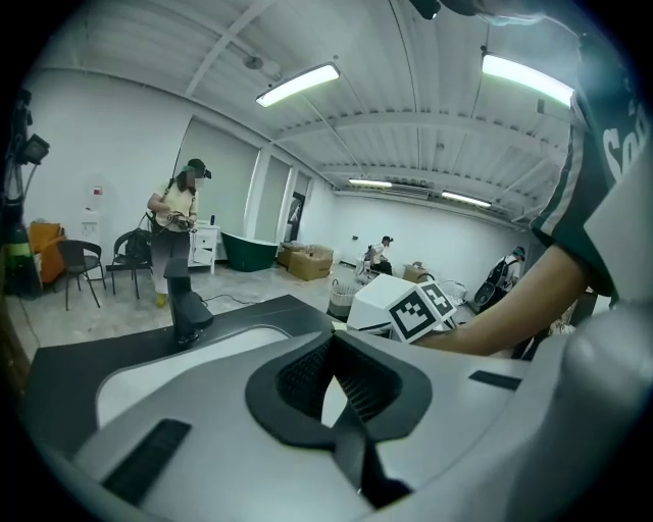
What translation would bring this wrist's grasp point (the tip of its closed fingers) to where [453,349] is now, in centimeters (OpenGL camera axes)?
(16.2, -7.0, -4.8)

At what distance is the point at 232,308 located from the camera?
1.549m

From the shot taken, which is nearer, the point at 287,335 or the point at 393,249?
the point at 287,335

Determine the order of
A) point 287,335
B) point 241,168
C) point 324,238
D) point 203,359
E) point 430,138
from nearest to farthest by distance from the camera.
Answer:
point 203,359 < point 287,335 < point 430,138 < point 241,168 < point 324,238

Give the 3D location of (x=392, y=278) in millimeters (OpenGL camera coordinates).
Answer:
(1003, -313, -2320)

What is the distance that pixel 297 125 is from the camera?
2.362m

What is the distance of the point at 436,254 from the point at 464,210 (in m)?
1.494

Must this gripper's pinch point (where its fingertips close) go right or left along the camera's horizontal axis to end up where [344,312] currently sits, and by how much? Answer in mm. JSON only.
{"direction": "right", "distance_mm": 173}

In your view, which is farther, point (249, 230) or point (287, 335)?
point (249, 230)

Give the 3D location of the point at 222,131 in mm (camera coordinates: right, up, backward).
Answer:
(-1926, 2341, -1982)

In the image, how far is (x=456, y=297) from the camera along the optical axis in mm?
3322

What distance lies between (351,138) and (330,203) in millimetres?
2807

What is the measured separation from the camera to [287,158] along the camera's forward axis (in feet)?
11.000

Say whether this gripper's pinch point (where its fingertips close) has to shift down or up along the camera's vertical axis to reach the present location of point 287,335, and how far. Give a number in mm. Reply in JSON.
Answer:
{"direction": "down", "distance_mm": 160}

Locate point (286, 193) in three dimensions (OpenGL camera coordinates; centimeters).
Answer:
(-110.3, 171.5, -374.1)

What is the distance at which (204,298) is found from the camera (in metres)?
1.530

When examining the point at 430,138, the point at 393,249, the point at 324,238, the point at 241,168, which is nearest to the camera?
the point at 430,138

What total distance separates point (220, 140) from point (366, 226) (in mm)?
4443

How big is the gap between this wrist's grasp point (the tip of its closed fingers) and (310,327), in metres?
0.389

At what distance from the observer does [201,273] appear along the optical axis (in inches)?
81.61

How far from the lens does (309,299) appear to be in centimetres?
230.7

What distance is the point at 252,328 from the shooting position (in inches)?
14.88

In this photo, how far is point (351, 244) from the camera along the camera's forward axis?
517.9 cm

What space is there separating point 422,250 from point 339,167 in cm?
338.6

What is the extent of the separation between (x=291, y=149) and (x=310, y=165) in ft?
2.582

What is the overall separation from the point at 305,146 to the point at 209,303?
365.5 centimetres

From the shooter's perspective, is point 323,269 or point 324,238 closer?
point 323,269
